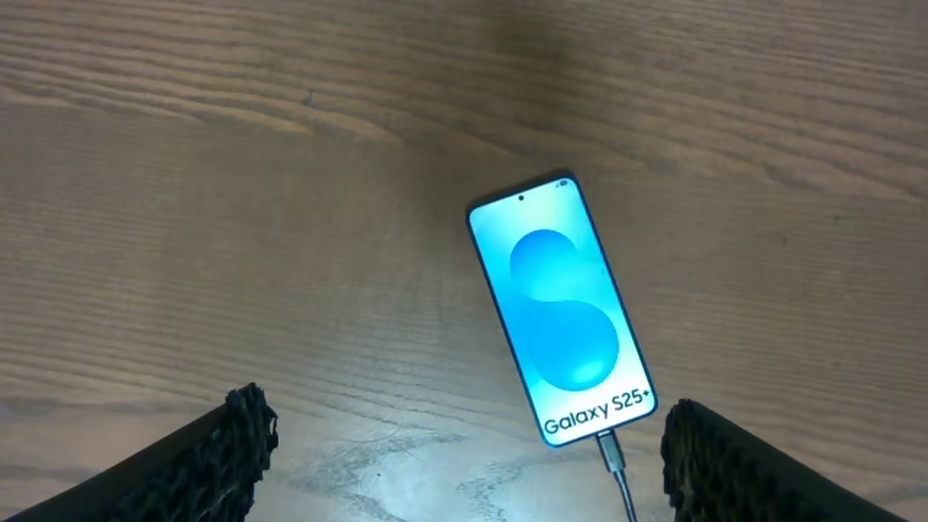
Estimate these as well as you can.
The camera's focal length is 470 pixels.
Operator: Determine how far the end effector tips are from the phone at (585, 376).
a) 21 centimeters
b) 10 centimeters
Robot: a
